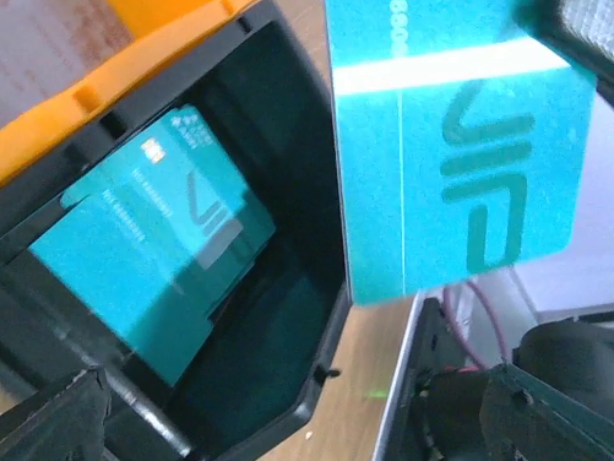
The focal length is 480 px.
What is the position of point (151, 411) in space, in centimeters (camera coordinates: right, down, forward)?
(-5.2, 6.0, 15.7)

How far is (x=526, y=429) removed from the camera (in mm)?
80

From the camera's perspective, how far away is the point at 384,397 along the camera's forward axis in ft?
1.13

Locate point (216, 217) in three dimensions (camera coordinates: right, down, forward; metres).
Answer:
(-0.047, -0.007, 0.247)

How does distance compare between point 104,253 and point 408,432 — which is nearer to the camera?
point 104,253

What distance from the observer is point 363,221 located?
93mm

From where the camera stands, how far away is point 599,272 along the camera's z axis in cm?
60.7

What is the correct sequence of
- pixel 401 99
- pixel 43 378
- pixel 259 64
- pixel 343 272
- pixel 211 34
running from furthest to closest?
pixel 259 64
pixel 343 272
pixel 211 34
pixel 43 378
pixel 401 99

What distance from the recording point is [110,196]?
0.679 ft

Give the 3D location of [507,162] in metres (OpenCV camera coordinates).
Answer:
(0.039, -0.013, 0.095)

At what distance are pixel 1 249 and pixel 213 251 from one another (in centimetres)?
11.8

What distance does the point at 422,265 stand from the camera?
10.0 cm

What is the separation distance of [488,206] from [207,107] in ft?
0.65

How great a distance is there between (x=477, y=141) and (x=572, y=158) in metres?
0.02

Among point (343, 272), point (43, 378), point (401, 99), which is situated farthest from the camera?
point (343, 272)

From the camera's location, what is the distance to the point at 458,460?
33.7cm

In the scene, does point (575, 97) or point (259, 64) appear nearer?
point (575, 97)

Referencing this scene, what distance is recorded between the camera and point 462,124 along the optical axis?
0.291 feet

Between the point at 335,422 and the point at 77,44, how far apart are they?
0.25m

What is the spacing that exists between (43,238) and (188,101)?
4.30 inches

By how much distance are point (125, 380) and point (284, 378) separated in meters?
0.06

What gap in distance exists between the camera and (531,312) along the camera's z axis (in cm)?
65.6
